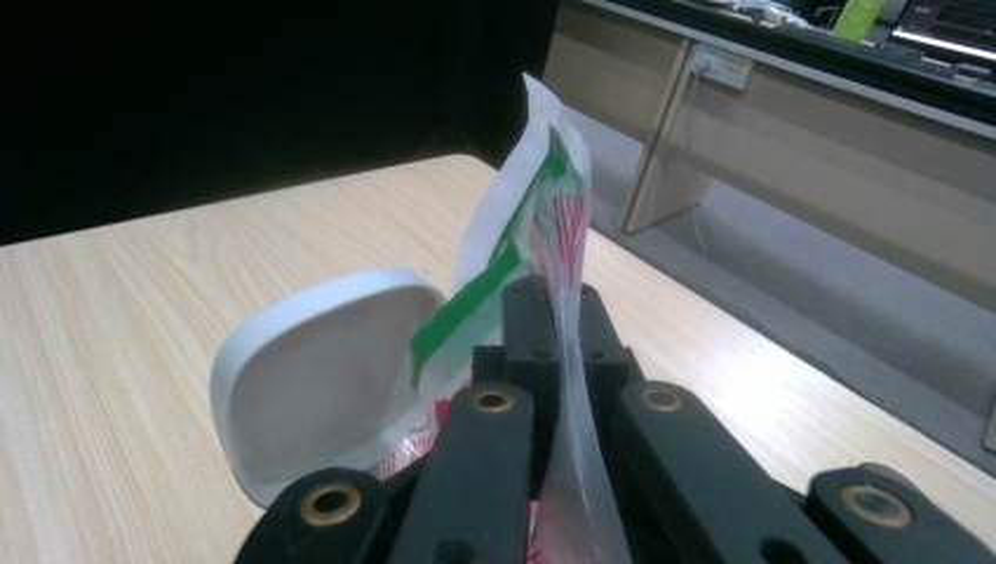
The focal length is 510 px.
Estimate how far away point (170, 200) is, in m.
0.75
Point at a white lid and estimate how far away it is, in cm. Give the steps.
Location: (315, 407)
Endpoints: (216, 424), (410, 351)
Size in the image = √((410 - 216)² + (424 - 351)²) = 207 px
Actual size ≈ 6.2 cm
Depth = focal length × actual size / size in the image = 510 × 6.2 / 207 = 15.3 cm
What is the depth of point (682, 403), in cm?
7.0
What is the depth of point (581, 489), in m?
0.07
